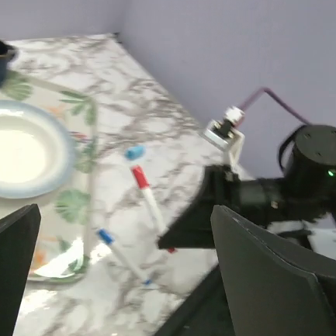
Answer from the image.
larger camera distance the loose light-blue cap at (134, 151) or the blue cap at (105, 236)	The loose light-blue cap
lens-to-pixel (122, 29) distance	0.993 m
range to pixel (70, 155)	0.529 m
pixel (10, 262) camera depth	0.110 m
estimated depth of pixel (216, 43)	0.823 m
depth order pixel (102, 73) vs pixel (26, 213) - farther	Pixel (102, 73)
